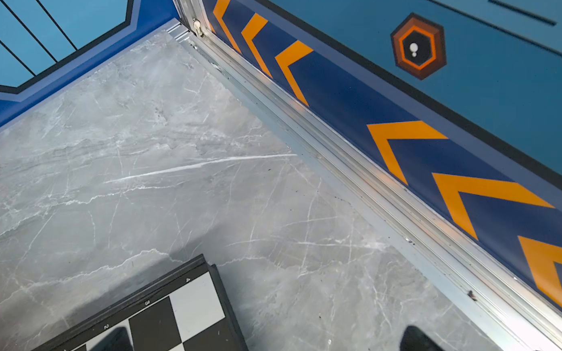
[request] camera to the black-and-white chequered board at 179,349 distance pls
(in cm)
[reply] Somewhere near 19.2cm.
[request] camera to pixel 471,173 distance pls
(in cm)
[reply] Somewhere near 24.6cm.
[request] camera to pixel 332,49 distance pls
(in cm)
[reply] Somewhere near 29.4cm.
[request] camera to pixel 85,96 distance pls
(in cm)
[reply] Somewhere near 40.1cm.
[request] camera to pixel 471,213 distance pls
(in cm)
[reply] Somewhere near 27.5cm.
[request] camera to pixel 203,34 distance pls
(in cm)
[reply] Somewhere near 49.3cm.
